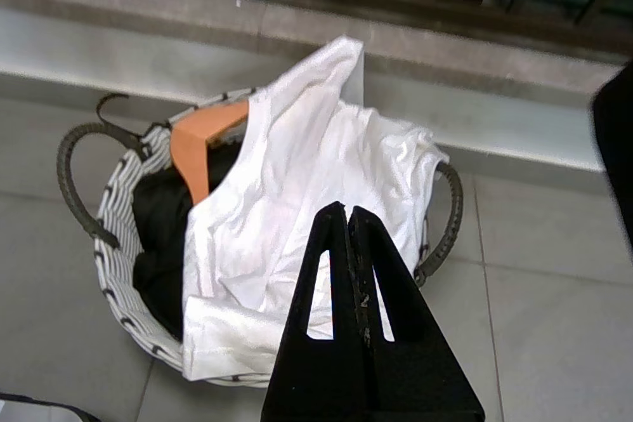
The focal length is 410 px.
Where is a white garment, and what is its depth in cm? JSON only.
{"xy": [326, 153], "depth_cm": 49.0}
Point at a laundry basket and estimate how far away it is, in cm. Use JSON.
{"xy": [146, 159], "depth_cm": 48.3}
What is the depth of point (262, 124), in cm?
48.9
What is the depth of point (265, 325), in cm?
35.8
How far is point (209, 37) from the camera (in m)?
0.70
